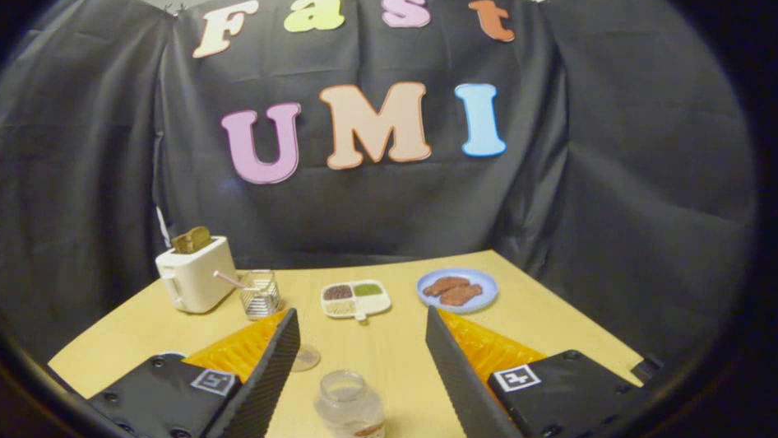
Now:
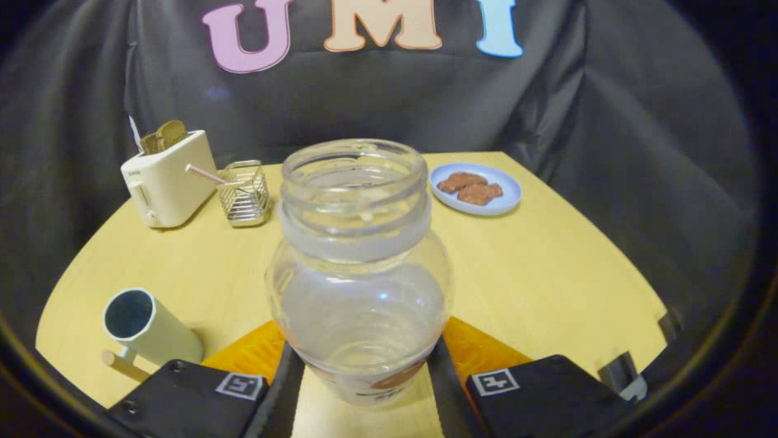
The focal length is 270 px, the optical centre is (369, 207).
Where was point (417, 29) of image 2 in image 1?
[408, 140]
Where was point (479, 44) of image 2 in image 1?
[465, 146]
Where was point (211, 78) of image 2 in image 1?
[231, 184]
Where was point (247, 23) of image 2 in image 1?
[260, 133]
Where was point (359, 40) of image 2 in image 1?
[357, 157]
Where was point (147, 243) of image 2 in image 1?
[175, 321]
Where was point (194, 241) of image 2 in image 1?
[216, 325]
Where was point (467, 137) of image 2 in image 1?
[458, 240]
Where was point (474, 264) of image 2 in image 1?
hidden
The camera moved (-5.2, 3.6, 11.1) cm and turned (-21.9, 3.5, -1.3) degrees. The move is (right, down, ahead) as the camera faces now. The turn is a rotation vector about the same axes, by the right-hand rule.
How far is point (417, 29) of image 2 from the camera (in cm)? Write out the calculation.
Same point in image 1: (408, 140)
Lens distortion: too large to triangulate
Depth by eye: about 60.3 cm
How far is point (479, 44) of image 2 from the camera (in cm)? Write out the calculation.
Same point in image 1: (465, 146)
Lens distortion: too large to triangulate
Depth by eye: about 62.4 cm
